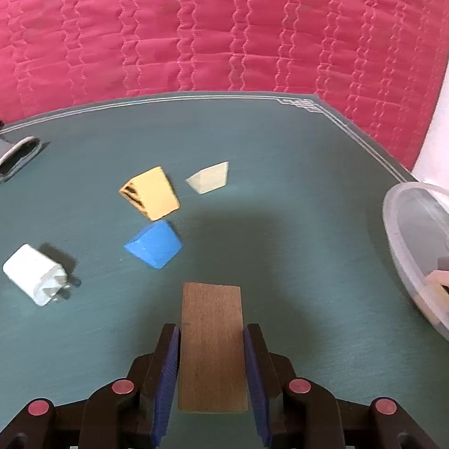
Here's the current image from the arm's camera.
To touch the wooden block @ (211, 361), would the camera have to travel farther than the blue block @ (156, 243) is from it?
no

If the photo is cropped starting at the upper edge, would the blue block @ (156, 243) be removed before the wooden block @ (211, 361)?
yes

